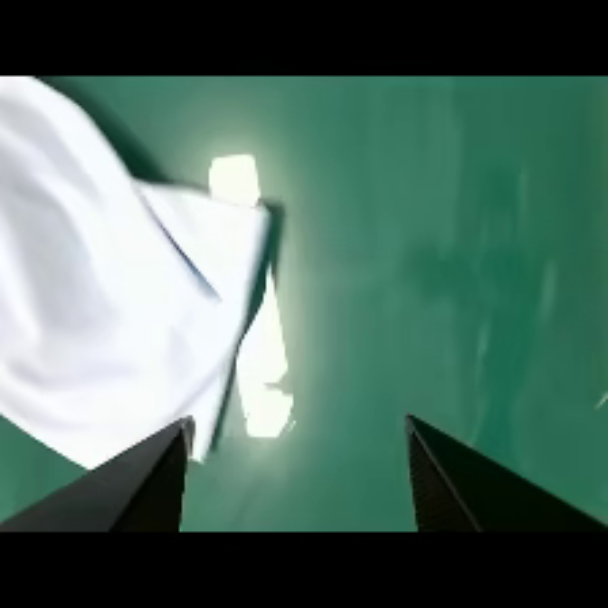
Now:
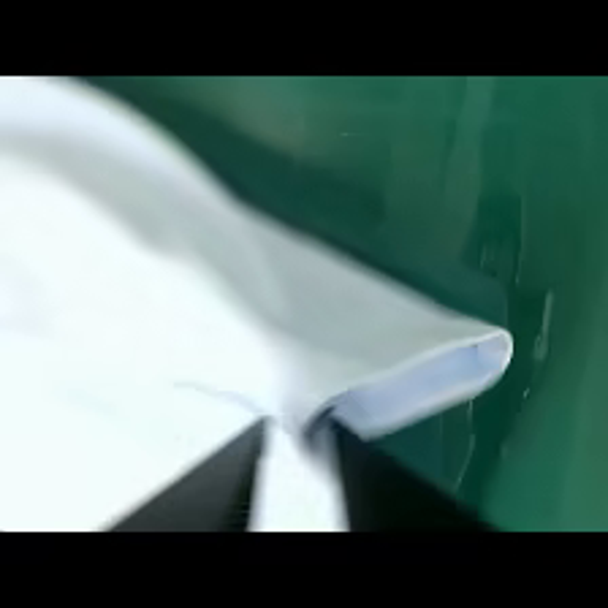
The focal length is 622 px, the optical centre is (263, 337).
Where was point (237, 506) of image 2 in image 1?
on the gripper
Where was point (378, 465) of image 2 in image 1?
on the gripper
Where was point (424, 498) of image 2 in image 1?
on the gripper
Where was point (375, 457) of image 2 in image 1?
on the gripper
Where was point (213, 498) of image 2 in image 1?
on the gripper
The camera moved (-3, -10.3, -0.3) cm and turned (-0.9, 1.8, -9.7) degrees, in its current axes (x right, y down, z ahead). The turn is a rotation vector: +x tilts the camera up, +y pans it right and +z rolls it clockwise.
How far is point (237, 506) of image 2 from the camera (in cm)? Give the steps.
Match in image 1: it moves with the camera, so can't triangulate
Depth by eye: about 13.0 cm
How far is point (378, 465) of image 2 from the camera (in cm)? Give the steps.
Match in image 1: it moves with the camera, so can't triangulate
Depth by eye: about 13.3 cm
